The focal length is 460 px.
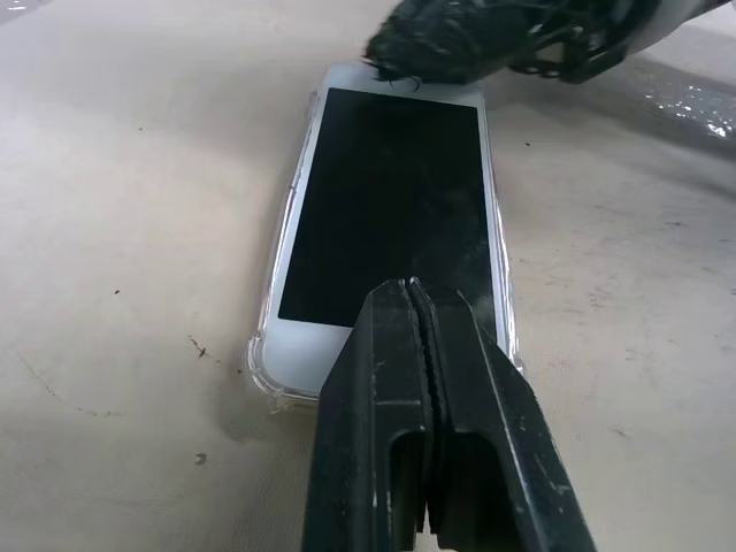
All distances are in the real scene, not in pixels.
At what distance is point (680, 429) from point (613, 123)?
123 mm

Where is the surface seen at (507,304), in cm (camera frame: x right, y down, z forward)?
(3.4, 0.7, 11.2)

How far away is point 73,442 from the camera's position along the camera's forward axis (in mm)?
84

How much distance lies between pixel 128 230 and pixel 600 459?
0.121 metres

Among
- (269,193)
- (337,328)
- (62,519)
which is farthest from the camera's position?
(269,193)

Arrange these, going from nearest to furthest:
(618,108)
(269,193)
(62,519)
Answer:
(62,519) < (269,193) < (618,108)

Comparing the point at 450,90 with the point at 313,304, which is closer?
the point at 313,304

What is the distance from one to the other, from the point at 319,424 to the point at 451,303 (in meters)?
0.035

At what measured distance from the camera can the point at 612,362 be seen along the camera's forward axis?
0.344ft

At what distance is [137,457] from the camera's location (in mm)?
84

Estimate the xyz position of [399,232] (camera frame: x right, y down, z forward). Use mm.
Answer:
(8, -12, 121)

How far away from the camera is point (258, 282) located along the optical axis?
0.355 feet

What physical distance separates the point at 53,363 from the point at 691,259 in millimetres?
165

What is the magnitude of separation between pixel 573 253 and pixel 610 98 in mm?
98

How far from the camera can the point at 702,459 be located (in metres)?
0.092

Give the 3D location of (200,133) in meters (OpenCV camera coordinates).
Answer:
(-0.052, -0.044, 0.139)

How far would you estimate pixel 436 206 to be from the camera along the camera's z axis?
0.128 metres

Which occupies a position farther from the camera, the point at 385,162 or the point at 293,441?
the point at 385,162

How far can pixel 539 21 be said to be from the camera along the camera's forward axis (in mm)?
130

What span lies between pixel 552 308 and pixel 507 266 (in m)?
0.016

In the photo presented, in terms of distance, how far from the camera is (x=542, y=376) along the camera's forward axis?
10.1 centimetres

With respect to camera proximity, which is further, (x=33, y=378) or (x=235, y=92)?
(x=235, y=92)

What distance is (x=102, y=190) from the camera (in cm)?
12.3
